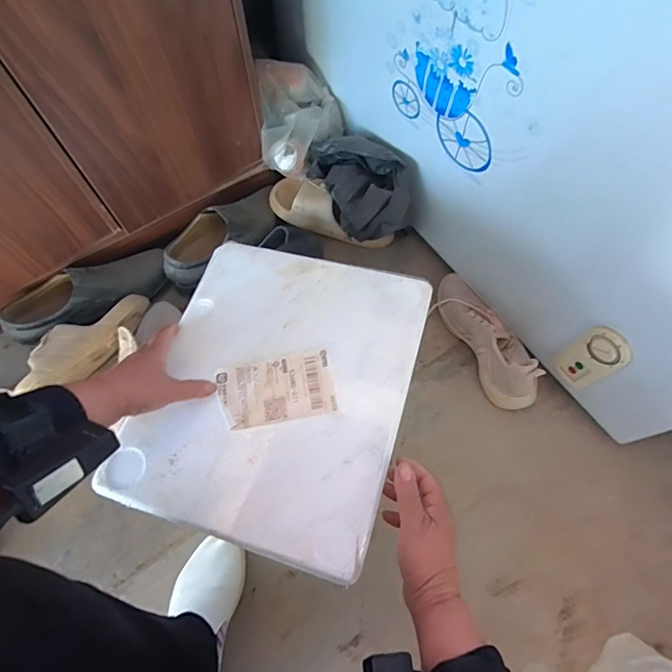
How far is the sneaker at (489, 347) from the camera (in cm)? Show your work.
Opposite edges: (437, 288), (535, 401)
Actual size parallel to the image plane ≈ 24.3 cm
Size in pixels = √((535 − 437)² + (401 − 288)²) = 150 px
Focal length ≈ 420 px
Depth = focal length × actual size ÷ size in pixels = 420 × 24.3 ÷ 150 = 68.0 cm
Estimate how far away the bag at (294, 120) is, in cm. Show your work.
Opposite edges: (299, 63), (299, 180)
Actual size parallel to the image plane ≈ 21.0 cm
Size in pixels = 180 − 63 = 117 px
Depth = focal length × actual size ÷ size in pixels = 420 × 21.0 ÷ 117 = 75.4 cm
